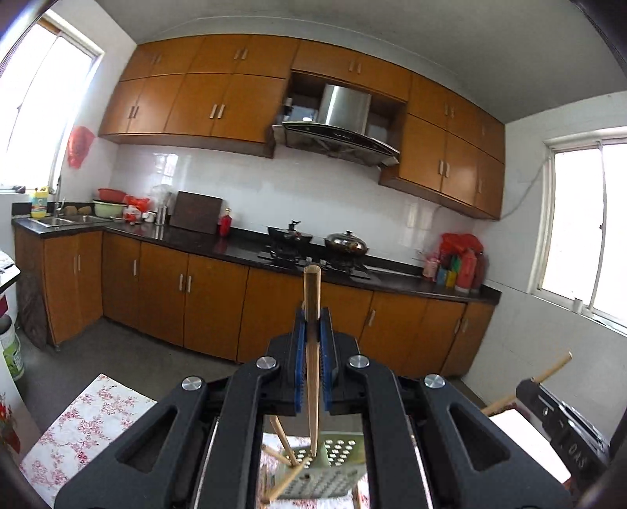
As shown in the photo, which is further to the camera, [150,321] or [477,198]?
[477,198]

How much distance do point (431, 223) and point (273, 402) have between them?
220.4 cm

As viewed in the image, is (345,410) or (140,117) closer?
(345,410)

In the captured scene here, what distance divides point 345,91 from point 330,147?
45.6 cm

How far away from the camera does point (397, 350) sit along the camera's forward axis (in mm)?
1489

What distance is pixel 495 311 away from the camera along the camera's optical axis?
59.79 inches

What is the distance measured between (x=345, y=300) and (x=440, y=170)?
1171 mm

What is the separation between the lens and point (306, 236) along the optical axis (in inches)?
59.23

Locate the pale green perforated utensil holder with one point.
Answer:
(332,469)

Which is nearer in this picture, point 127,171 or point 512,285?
point 512,285

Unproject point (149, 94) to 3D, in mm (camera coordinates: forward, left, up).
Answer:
(1250, 1275, 1253)

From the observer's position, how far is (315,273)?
101mm

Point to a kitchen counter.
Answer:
(235,245)

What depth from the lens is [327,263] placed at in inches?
61.34

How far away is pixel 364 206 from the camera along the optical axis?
6.213ft

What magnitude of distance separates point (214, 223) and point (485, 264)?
227.2 cm

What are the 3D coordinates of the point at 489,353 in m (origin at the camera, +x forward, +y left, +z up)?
(1.446, -1.431, -0.804)

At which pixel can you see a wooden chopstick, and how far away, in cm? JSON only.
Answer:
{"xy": [311, 289], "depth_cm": 10.4}

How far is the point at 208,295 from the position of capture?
1.321m

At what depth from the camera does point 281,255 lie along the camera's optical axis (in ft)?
5.070
